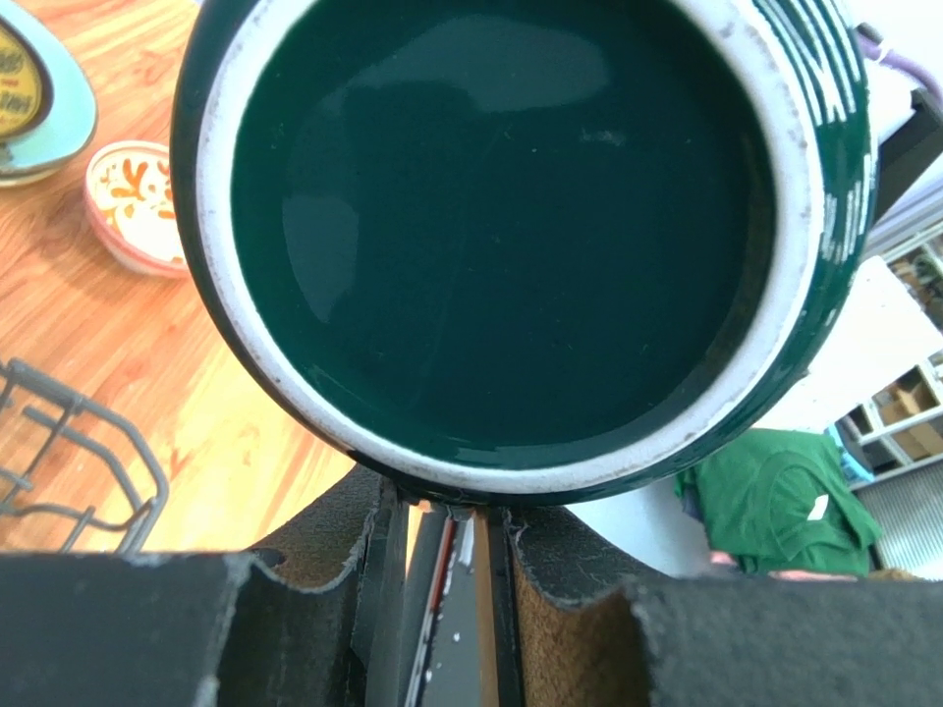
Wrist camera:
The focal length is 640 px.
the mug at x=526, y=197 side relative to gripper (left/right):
Right.
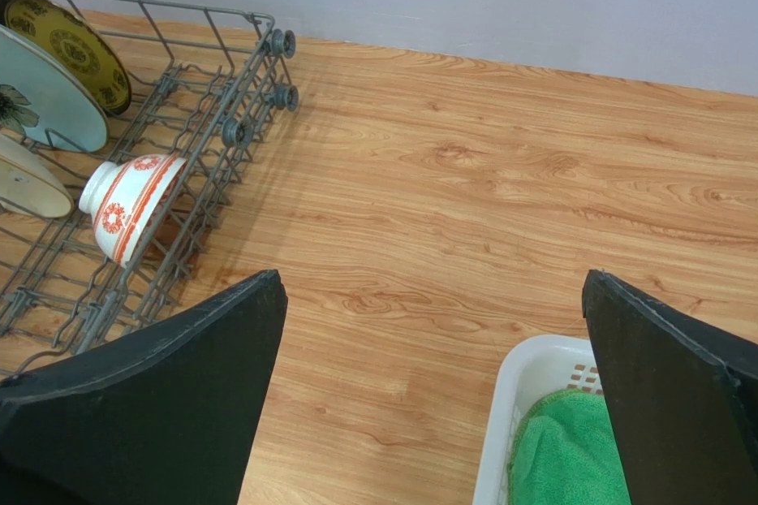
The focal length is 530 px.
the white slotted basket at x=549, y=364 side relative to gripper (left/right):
Right.
